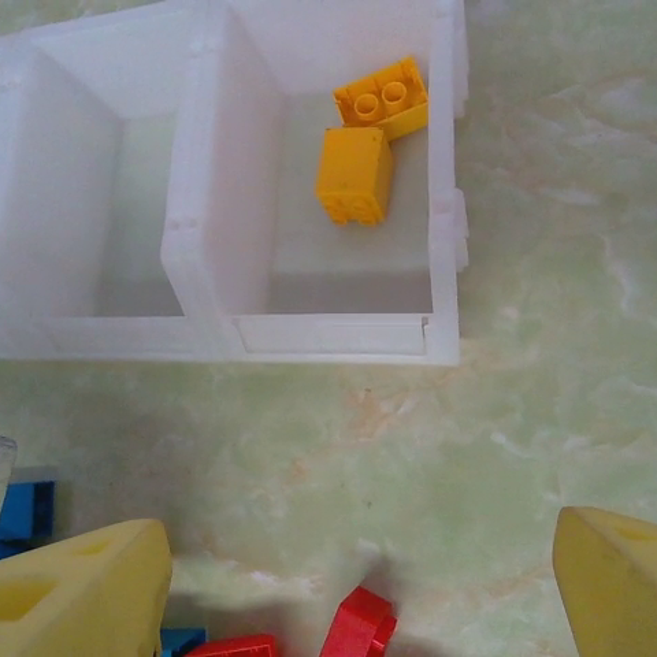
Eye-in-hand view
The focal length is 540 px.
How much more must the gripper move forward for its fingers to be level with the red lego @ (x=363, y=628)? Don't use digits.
nine centimetres

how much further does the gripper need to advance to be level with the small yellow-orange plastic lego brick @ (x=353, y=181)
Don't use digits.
twenty-one centimetres

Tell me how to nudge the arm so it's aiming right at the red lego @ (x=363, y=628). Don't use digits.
zero centimetres to the right and fourteen centimetres down

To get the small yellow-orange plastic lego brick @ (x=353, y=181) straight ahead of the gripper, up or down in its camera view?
up

